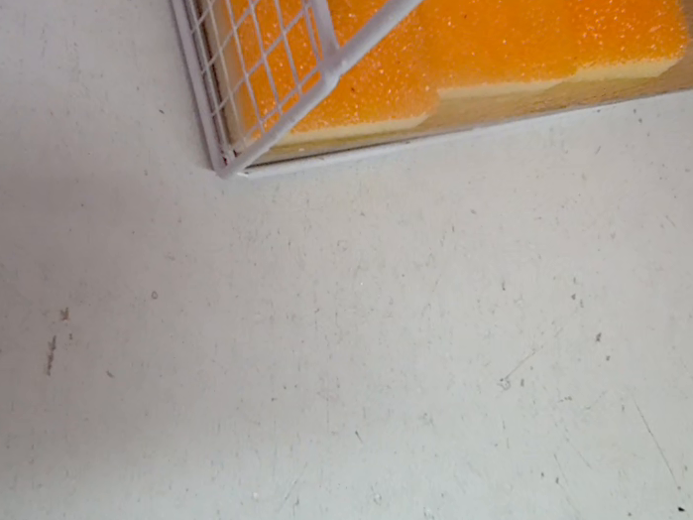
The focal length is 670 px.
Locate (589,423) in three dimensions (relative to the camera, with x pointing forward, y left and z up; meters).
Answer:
(0.278, -0.101, -0.063)

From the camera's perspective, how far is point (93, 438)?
0.622 ft

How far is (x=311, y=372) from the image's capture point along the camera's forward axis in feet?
0.73

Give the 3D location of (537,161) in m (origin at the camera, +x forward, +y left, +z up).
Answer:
(0.286, -0.082, 0.040)

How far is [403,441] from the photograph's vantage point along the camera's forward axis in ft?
0.77

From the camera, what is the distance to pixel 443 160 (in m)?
0.26

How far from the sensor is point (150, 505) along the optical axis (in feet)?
0.64

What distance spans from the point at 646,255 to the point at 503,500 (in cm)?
13.1

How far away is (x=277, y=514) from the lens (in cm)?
21.1

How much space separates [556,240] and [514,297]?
0.03 metres

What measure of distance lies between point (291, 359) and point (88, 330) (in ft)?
0.21

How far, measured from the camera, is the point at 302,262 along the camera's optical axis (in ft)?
0.75

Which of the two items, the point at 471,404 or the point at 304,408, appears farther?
the point at 471,404

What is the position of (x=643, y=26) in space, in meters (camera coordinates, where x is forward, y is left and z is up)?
(0.278, -0.124, 0.091)

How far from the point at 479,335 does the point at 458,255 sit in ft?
0.10

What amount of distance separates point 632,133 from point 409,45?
15.0 cm

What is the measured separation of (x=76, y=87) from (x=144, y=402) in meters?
0.09

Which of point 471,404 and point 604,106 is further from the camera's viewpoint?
point 604,106

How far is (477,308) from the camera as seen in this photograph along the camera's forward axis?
0.26 metres

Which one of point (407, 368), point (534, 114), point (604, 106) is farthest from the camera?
point (604, 106)

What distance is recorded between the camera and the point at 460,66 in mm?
230

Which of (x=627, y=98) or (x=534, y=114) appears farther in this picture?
(x=627, y=98)

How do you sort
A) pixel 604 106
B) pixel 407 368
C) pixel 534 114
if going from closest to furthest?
pixel 407 368
pixel 534 114
pixel 604 106
